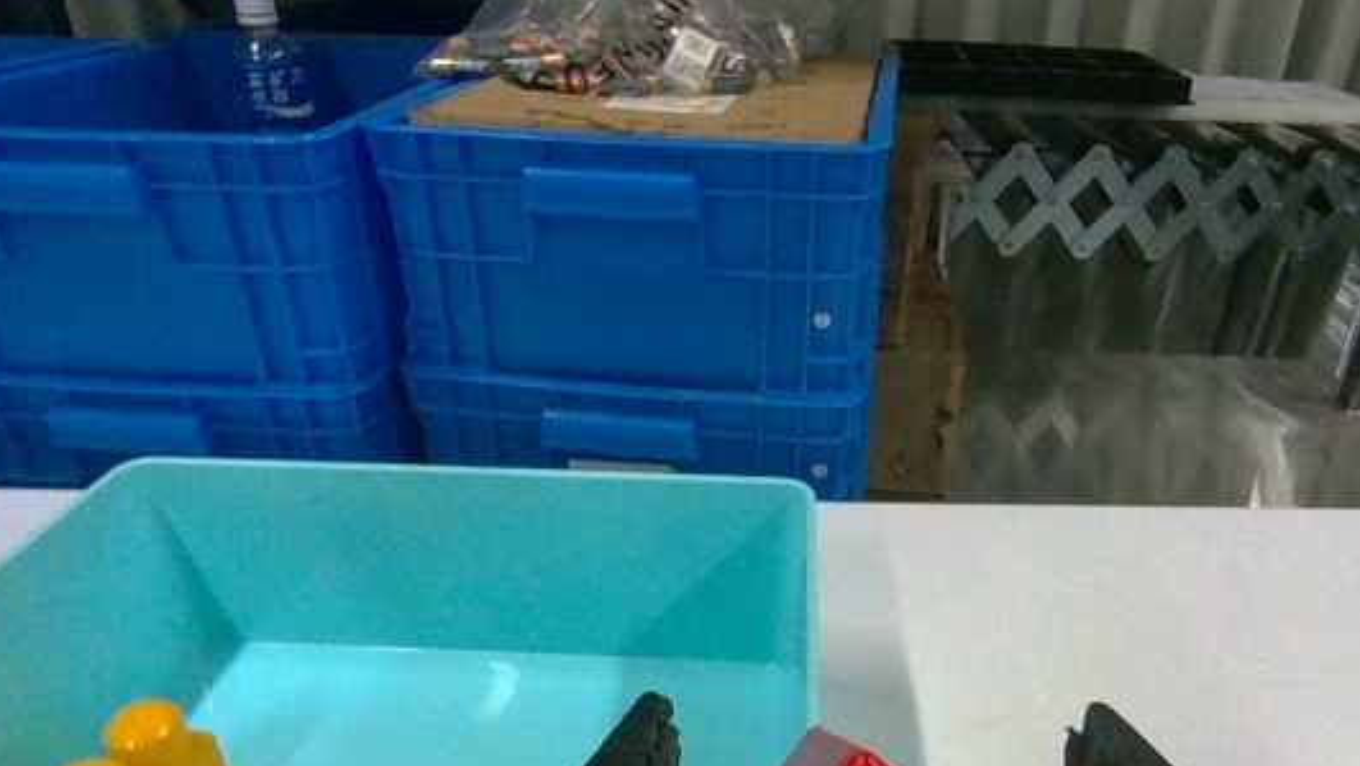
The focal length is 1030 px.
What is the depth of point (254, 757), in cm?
44.3
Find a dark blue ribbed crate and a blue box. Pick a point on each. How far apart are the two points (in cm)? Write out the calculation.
Dark blue ribbed crate: pixel (480, 418), depth ≈ 70.1 cm
Blue box: pixel (697, 265), depth ≈ 63.1 cm
Difference across the image ≈ 17.6 cm
Depth difference = 70.1 - 63.1 = 7.0 cm
Straight-line distance = √(difference across the image² + depth difference²) = √(17.6² + 7.0²) = 18.9 cm
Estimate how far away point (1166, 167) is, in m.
1.474
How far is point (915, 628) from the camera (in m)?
0.537
